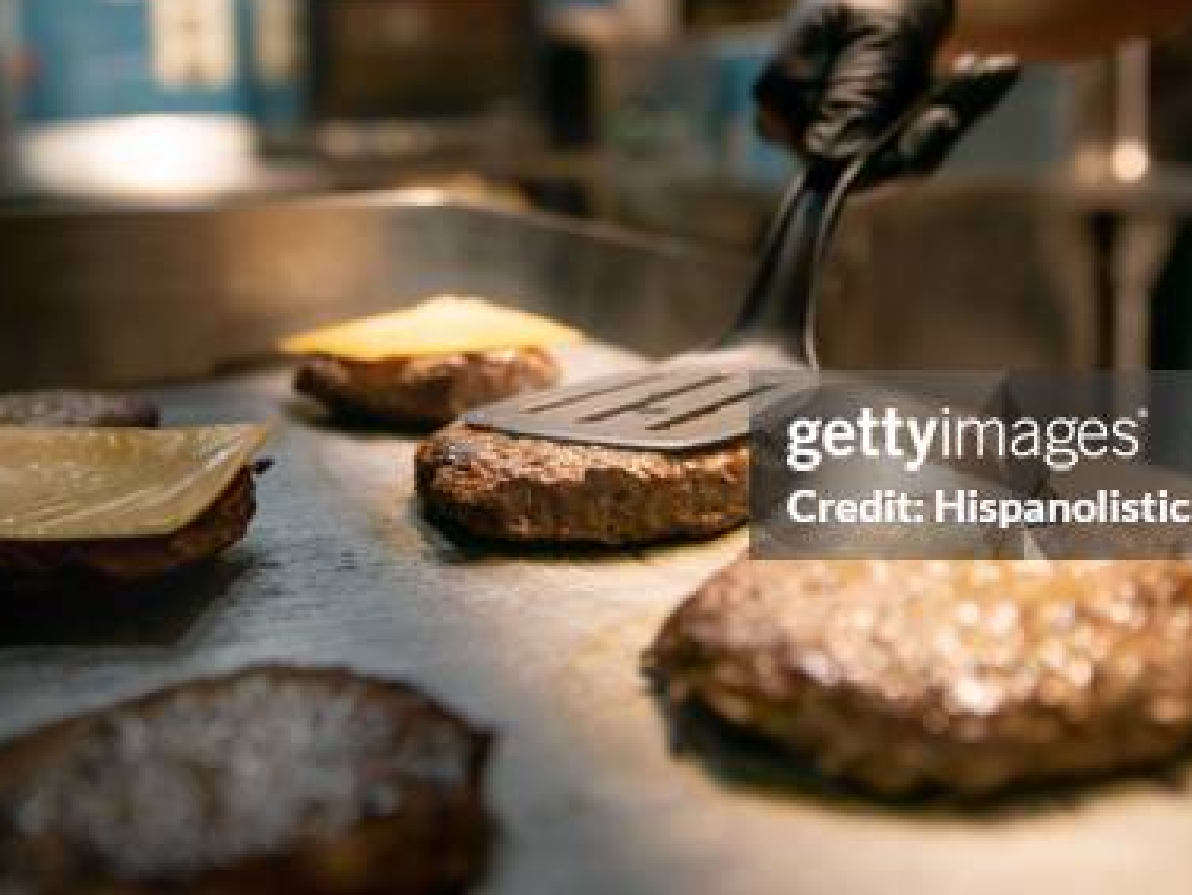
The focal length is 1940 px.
- Need depth of the black latex glove seen at x=861, y=39 from the camera. (Unit: mm) Just the number.
= 654
- Now find how far the metal spatula seen at x=769, y=298 is from the burger patty seen at x=950, y=668. (Unit: mm) Just the number.
= 203
- Let me know the depth of the melted cheese slice seen at x=61, y=485. (Unit: mm) Just the number.
= 494
